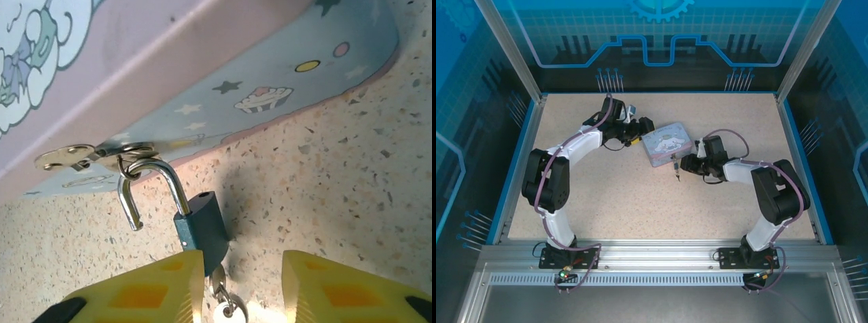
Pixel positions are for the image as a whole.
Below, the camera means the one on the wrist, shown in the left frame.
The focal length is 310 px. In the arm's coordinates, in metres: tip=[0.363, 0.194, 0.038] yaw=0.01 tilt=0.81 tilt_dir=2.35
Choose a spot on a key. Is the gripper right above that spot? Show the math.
Key: at (229, 317)
Going straight down, the gripper lands at: (286, 248)
Gap right in the picture: about -0.028 m
Gap up in the picture: about -0.034 m
Picture right, in the arm's axes = (cos(yaw), sin(yaw)) = (cos(0.01), sin(0.01)) = (1.000, 0.010)
Picture up, in the arm's axes = (-sin(yaw), cos(yaw)) = (-0.010, 1.000)
Move = gap right * picture right + gap up * picture up = -0.028 * (1.000, 0.010) + (-0.034) * (-0.010, 1.000) = (-0.028, -0.034) m
Target = tip + move = (0.363, 0.194) + (-0.028, -0.034) = (0.335, 0.160) m
Length of the move = sqrt((-0.028)^2 + (-0.034)^2) = 0.044 m
Lined up (within 0.02 m)? 0.044 >= 0.02, so no
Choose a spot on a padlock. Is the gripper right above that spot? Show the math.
Padlock: at (204, 227)
Going straight down, the gripper lands at: (286, 248)
Gap right in the picture: about -0.023 m
Gap up in the picture: about 0.008 m
Picture right, in the arm's axes = (cos(yaw), sin(yaw)) = (cos(0.01), sin(0.01)) = (1.000, 0.010)
Picture up, in the arm's axes = (-sin(yaw), cos(yaw)) = (-0.010, 1.000)
Move = gap right * picture right + gap up * picture up = -0.023 * (1.000, 0.010) + 0.008 * (-0.010, 1.000) = (-0.023, 0.008) m
Target = tip + move = (0.363, 0.194) + (-0.023, 0.008) = (0.340, 0.202) m
Length of the move = sqrt((-0.023)^2 + 0.008^2) = 0.024 m
Lined up (within 0.02 m)? 0.024 >= 0.02, so no
